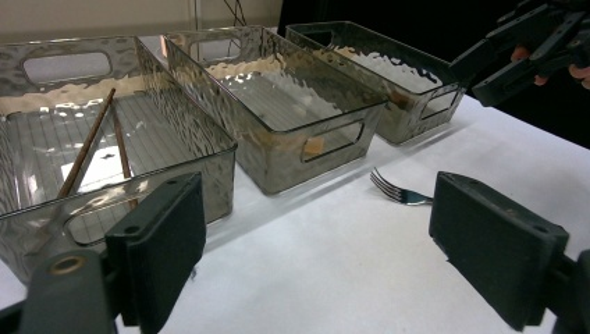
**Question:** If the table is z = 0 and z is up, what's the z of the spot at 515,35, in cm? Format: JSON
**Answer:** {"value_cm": 15.7}

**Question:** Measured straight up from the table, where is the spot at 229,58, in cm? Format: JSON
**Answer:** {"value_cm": 3.1}

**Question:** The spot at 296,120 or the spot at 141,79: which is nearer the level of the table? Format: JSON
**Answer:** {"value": "spot at 296,120"}

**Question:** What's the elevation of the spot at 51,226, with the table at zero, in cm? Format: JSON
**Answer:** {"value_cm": 6.0}

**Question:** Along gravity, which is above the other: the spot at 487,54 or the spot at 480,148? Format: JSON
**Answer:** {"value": "spot at 487,54"}

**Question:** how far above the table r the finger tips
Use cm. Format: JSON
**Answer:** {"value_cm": 13.8}

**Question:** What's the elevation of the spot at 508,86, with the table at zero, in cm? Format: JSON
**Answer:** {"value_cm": 13.0}

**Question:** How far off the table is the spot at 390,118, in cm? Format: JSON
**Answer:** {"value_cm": 3.2}

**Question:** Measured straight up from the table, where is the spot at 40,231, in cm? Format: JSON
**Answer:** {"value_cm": 5.9}

